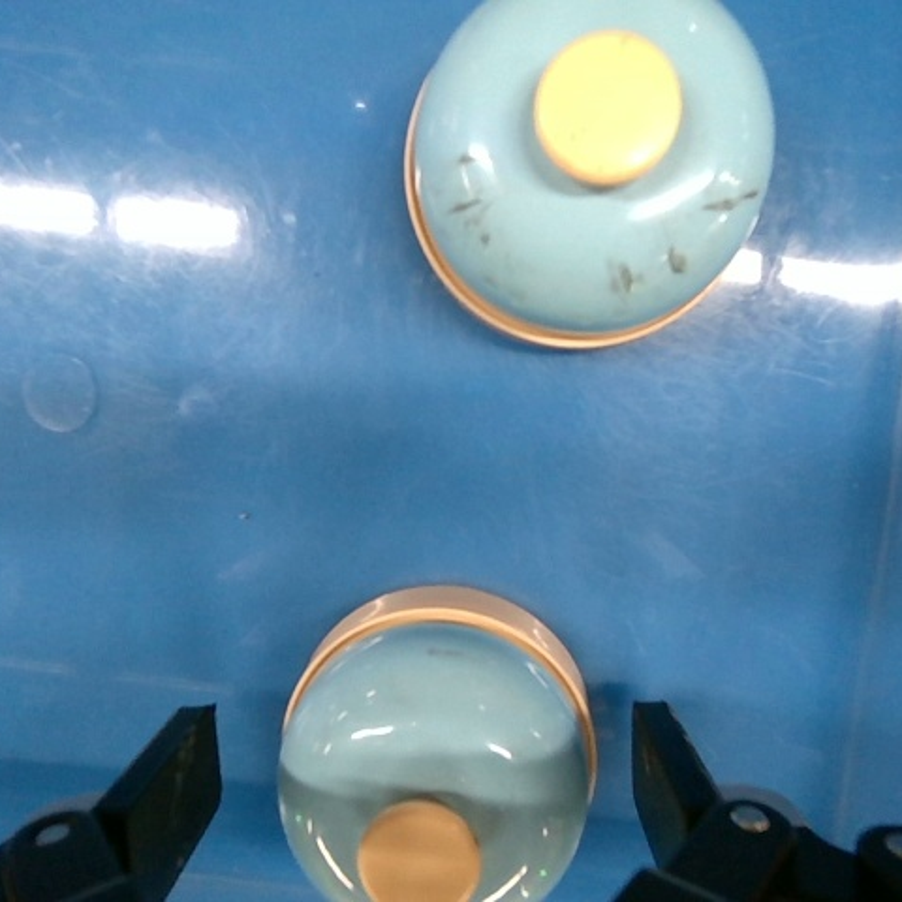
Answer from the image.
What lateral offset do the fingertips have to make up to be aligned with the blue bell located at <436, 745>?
0.5 cm right

